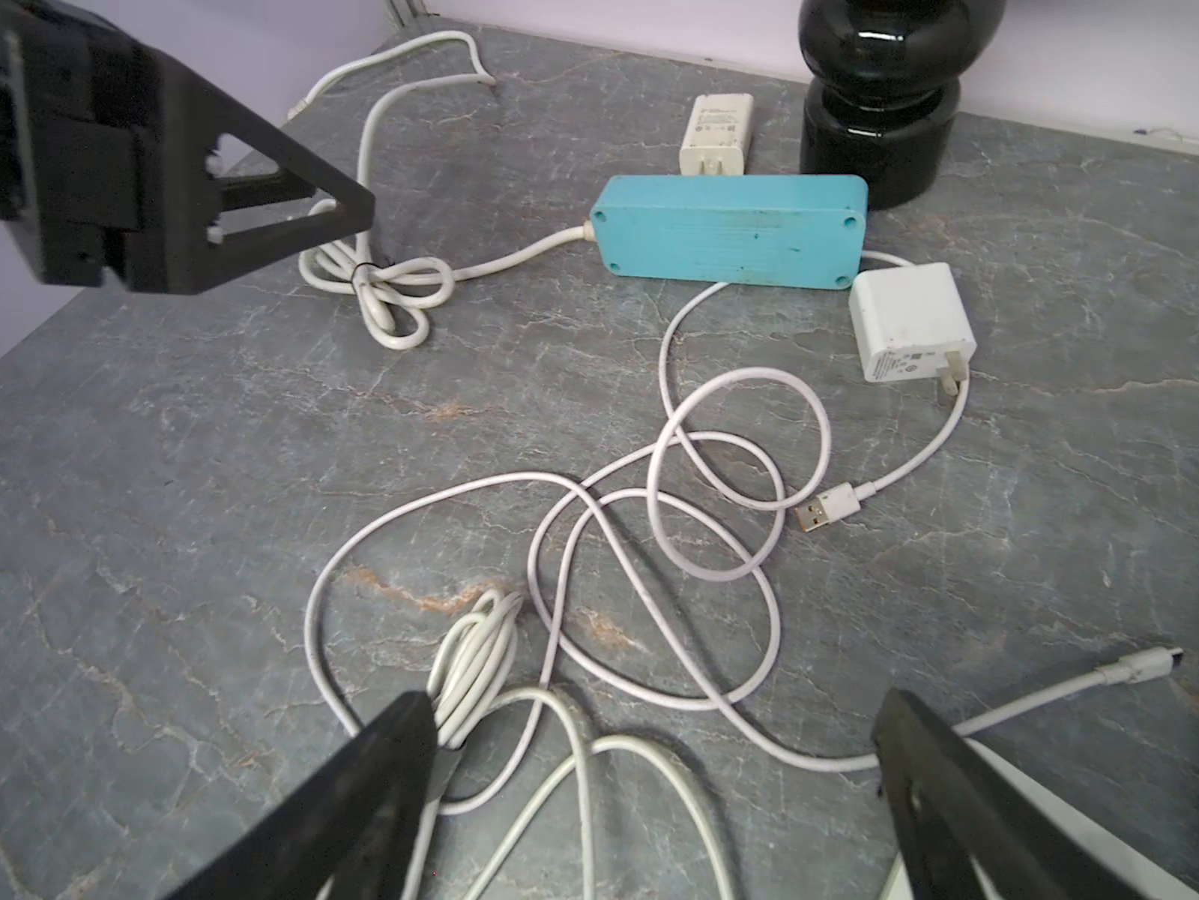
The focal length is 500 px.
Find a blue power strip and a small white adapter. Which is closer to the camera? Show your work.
Blue power strip: at (749, 229), depth: about 27.6 cm
Small white adapter: at (719, 126), depth: about 34.1 cm
Comparison: 27.6 < 34.1
Closer: blue power strip
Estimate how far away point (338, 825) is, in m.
0.07
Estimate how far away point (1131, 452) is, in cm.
23.2
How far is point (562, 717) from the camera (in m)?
0.21
